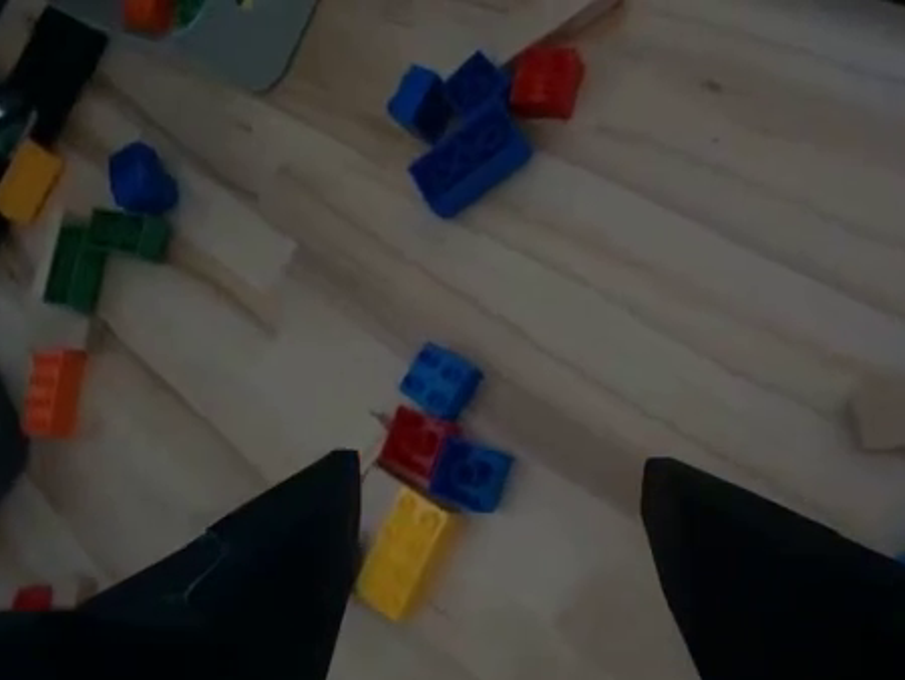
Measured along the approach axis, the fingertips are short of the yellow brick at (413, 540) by 19.2 cm.
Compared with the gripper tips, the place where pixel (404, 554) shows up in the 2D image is lower.
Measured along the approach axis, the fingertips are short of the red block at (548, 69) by 29.2 cm.
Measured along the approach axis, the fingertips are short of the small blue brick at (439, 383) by 22.9 cm.
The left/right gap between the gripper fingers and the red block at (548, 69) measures 4.4 cm right.
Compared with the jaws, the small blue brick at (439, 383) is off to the left.
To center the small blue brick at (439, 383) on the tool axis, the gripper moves 1.5 cm left and 7.7 cm down.
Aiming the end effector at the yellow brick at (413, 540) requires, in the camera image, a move down.
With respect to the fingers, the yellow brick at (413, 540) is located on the left.
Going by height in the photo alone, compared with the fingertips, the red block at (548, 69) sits higher.
